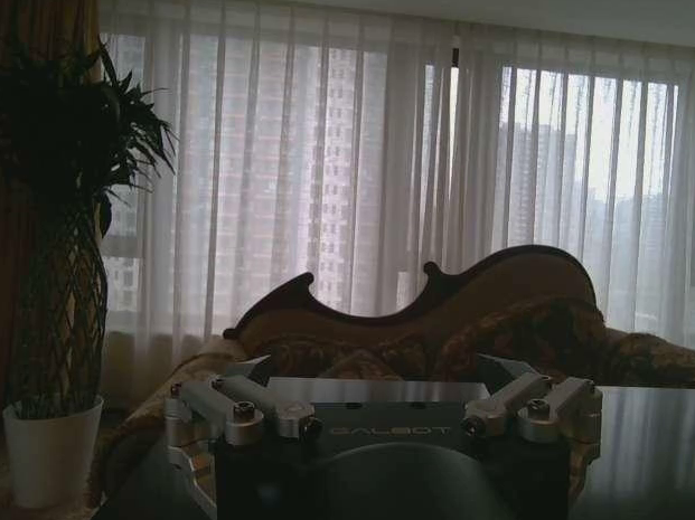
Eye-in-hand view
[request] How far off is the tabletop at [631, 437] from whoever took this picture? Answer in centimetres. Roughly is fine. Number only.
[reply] 54
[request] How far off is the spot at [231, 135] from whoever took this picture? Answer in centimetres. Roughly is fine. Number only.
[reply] 242
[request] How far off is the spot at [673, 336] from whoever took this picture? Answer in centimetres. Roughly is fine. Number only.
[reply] 270
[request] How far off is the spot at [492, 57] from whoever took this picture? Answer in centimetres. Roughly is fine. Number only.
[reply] 258
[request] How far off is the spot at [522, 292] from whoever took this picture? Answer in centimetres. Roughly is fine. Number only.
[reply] 192
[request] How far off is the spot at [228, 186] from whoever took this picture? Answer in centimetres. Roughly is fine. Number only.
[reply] 242
